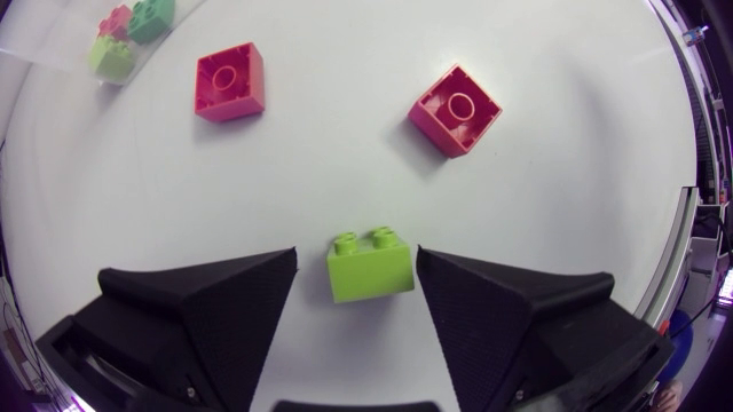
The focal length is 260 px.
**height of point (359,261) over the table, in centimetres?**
4 centimetres.

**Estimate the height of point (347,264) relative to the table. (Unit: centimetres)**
4 centimetres.

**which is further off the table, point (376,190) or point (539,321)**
Point (539,321).

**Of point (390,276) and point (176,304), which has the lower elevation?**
Point (390,276).

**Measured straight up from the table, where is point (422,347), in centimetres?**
0 centimetres.

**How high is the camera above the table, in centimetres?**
12 centimetres.

